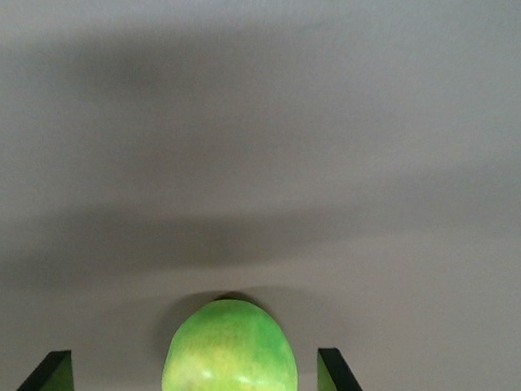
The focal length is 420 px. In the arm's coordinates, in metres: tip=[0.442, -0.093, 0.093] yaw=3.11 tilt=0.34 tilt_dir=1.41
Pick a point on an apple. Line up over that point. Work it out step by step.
Apple: at (230, 388)
Going straight down, the gripper lands at: (210, 232)
Offset right in the picture ~ 0.013 m
Offset up in the picture ~ -0.061 m
Picture right, in the arm's axes = (cos(yaw), sin(yaw)) = (cos(3.11), sin(3.11)) = (-1.000, 0.032)
Picture up, in the arm's axes = (-sin(yaw), cos(yaw)) = (-0.032, -1.000)
Move = offset right * picture right + offset up * picture up = 0.013 * (-1.000, 0.032) + (-0.061) * (-0.032, -1.000) = (-0.011, 0.061) m
Goal = tip + move = (0.442, -0.093) + (-0.011, 0.061) = (0.431, -0.032) m
Distance to move = sqrt((-0.011)**2 + 0.061**2) = 0.062 m
Already lined up (within 0.02 m)? 0.062 >= 0.02, so no
